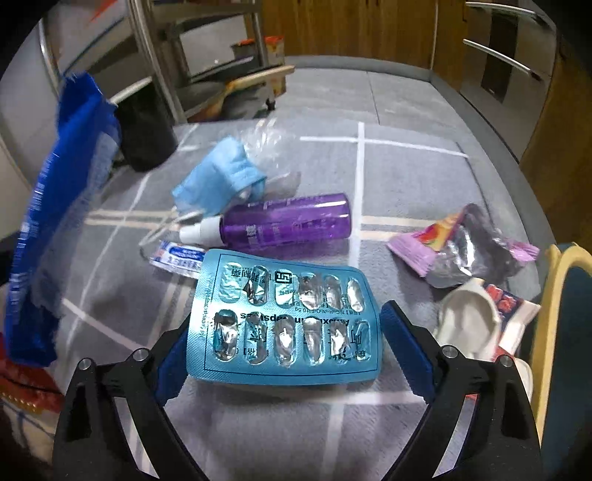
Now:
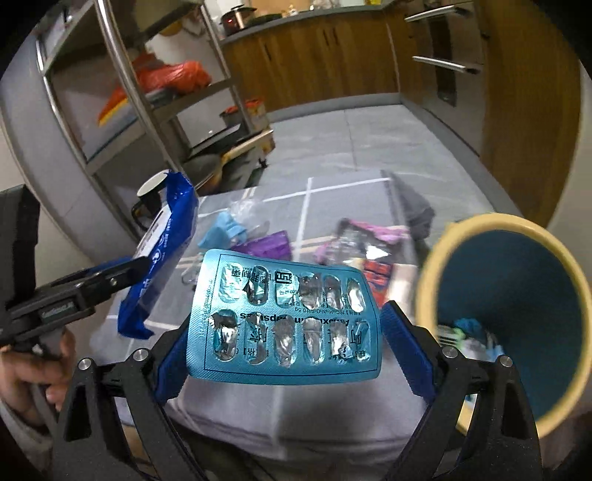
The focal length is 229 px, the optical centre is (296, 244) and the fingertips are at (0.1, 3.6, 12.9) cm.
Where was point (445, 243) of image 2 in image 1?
[560, 274]
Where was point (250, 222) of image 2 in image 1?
[273, 167]
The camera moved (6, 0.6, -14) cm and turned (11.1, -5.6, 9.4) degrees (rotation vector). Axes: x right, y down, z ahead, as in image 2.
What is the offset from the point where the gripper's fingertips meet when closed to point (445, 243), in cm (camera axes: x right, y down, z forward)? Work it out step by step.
In image 1: (560, 274)
Lens distortion: too large to triangulate
Depth ≈ 20.0 cm
Right of the camera ≈ 15.4 cm
Down from the camera ≈ -0.1 cm
Offset = (right, down, depth) − fingertips = (15.4, -0.1, 20.0) − (0.1, 3.6, 12.9) = (15.3, -3.7, 7.1) cm
Would closing now pinch that exact spot? no
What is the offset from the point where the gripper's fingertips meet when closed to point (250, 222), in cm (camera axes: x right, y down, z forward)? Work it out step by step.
In image 1: (273, 167)
Lens distortion: small
With the camera's turn undone = (273, 167) rotated by (-11.1, 5.6, -9.4) degrees = (288, 217)
Disparity in x = 288 − 250 = 38 px
Pixels from centre = 288 − 296 = -8 px
Depth = (focal length × move right − pixels from centre × move ahead) / disparity = (229 × 6 − (-8) × (-14)) / 38 = (1374 − 112) / 38 = 1262 / 38 = 33.2 cm
Right of the camera = (x − centre x) × depth / focal length = (250 − 296) × 33.2 / 229 = -6.7 cm
Down from the camera = (y − centre y) × depth / focal length = (222 − 244) × 33.2 / 229 = -3.2 cm
Offset = (right, down, depth) − fingertips = (-6.7, -3.2, 33.2) − (0.1, 3.6, 12.9) = (-6.8, -6.8, 20.3) cm
Would closing now pinch that exact spot? no
